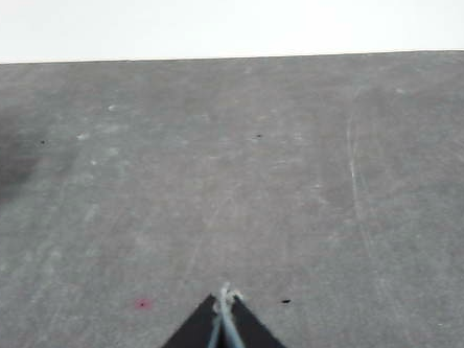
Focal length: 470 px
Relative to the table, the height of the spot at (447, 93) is 0.0 centimetres.
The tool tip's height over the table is 11.2 centimetres.
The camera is 20.9 centimetres above the table.
